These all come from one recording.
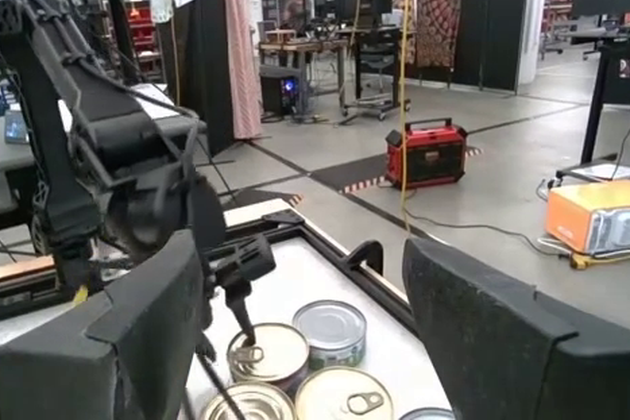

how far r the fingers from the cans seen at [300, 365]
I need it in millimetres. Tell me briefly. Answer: That's about 367 mm.
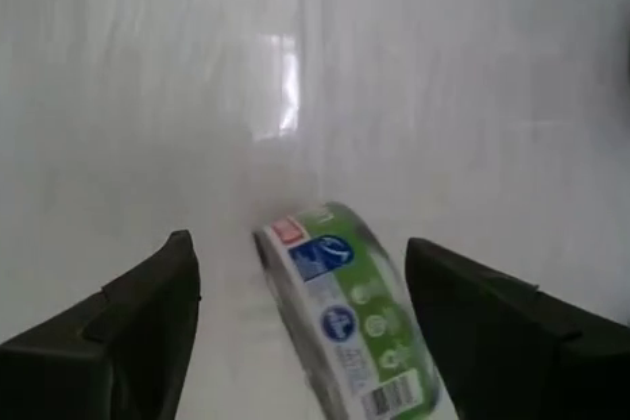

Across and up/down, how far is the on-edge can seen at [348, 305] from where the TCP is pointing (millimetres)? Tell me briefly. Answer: 16 mm right and 33 mm down, roughly.
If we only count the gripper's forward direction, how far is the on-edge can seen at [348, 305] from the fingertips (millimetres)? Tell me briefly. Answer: 23 mm.
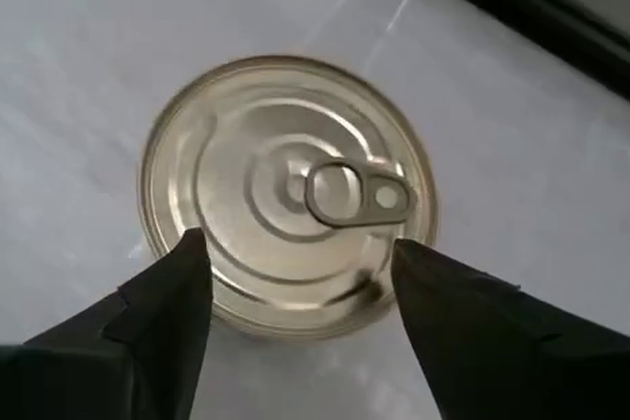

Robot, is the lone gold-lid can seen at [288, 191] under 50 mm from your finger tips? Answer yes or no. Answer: Yes
